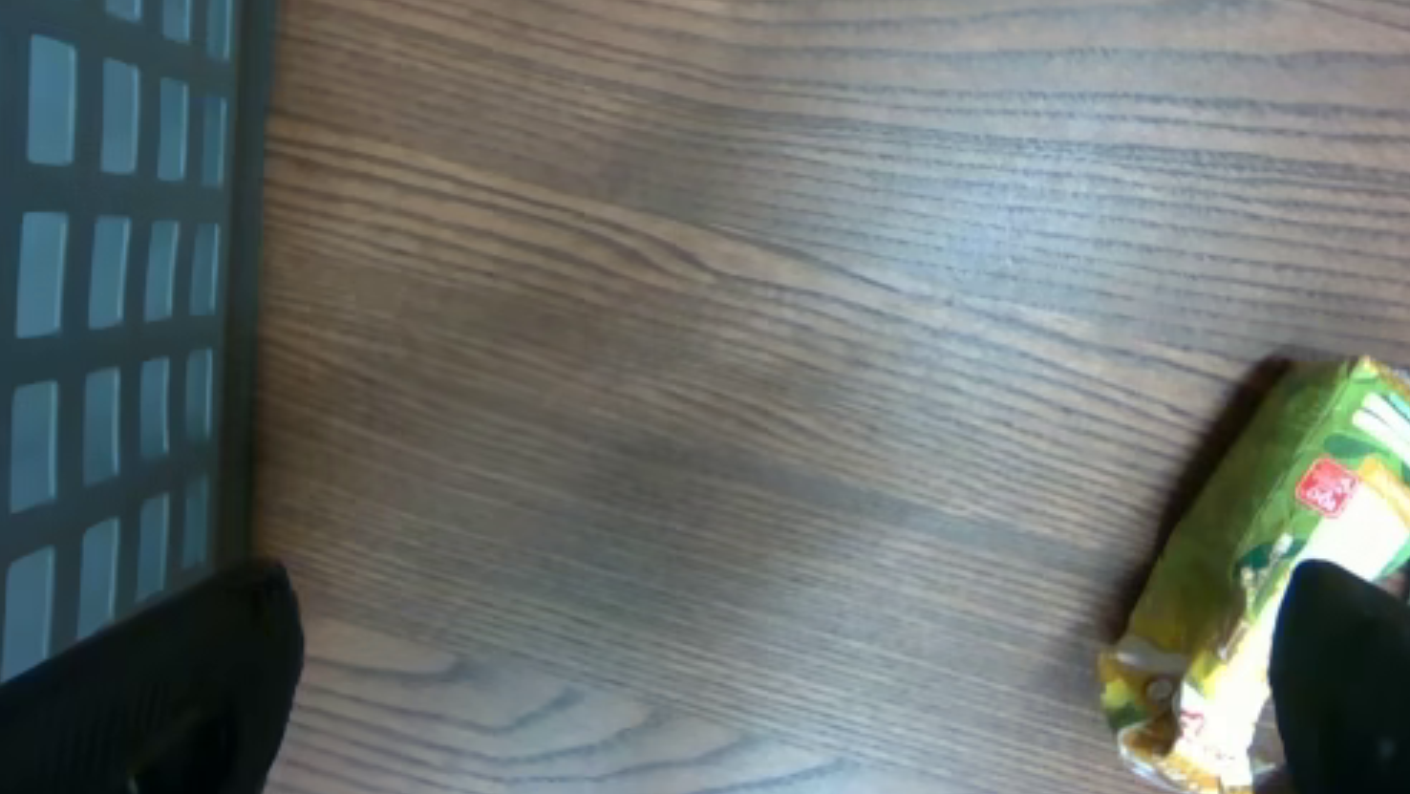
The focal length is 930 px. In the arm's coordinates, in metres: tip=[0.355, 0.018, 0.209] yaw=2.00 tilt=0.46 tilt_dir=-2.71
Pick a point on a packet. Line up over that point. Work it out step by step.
Packet: pixel (1351, 471)
Going straight down, the gripper lands at: (771, 386)
Error right in the image ≈ 0.167 m
Error up in the image ≈ -0.018 m
Image right, in the arm's axes = (cos(yaw), sin(yaw)) = (cos(2.00), sin(2.00)) = (-0.416, 0.909)
Image up, in the arm's axes = (-sin(yaw), cos(yaw)) = (-0.909, -0.416)
Move = error right × image right + error up × image up = 0.167 × (-0.416, 0.909) + (-0.018) × (-0.909, -0.416) = (-0.053, 0.159) m
Target = tip + move = (0.355, 0.018) + (-0.053, 0.159) = (0.302, 0.177) m
Length of the move = √((-0.053)² + 0.159²) = 0.168 m
Lined up before the move (within 0.02 m)? 0.168 ≥ 0.02, so no
